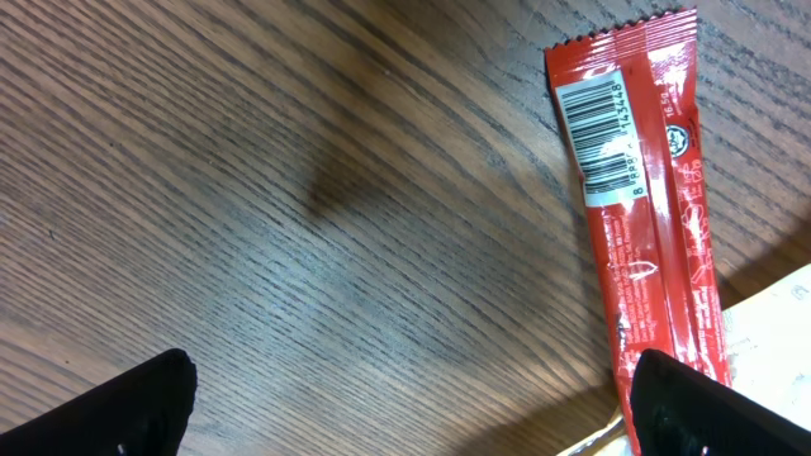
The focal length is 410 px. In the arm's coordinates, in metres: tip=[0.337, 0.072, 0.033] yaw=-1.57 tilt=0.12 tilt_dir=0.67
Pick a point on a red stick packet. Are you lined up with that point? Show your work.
Red stick packet: at (621, 70)
Going straight down, the gripper lands at: (413, 289)
Error right in the picture ~ 0.051 m
Error up in the picture ~ 0.067 m
Picture right, in the arm's axes = (cos(yaw), sin(yaw)) = (cos(-1.57), sin(-1.57)) = (0.001, -1.000)
Picture up, in the arm's axes = (-sin(yaw), cos(yaw)) = (1.000, 0.001)
Move = error right * picture right + error up * picture up = 0.051 * (0.001, -1.000) + 0.067 * (1.000, 0.001) = (0.067, -0.051) m
Goal = tip + move = (0.337, 0.072) + (0.067, -0.051) = (0.404, 0.021) m
Distance to move = sqrt(0.067**2 + (-0.051)**2) = 0.084 m
Lined up (within 0.02 m)? 0.084 >= 0.02, so no
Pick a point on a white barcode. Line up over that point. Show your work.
White barcode: at (598, 118)
Going straight down, the gripper lands at: (413, 289)
Error right in the picture ~ 0.047 m
Error up in the picture ~ 0.055 m
Picture right, in the arm's axes = (cos(yaw), sin(yaw)) = (cos(-1.57), sin(-1.57)) = (0.001, -1.000)
Picture up, in the arm's axes = (-sin(yaw), cos(yaw)) = (1.000, 0.001)
Move = error right * picture right + error up * picture up = 0.047 * (0.001, -1.000) + 0.055 * (1.000, 0.001) = (0.055, -0.047) m
Goal = tip + move = (0.337, 0.072) + (0.055, -0.047) = (0.392, 0.025) m
Distance to move = sqrt(0.055**2 + (-0.047)**2) = 0.072 m
Lined up already (within 0.02 m)? 0.072 >= 0.02, so no
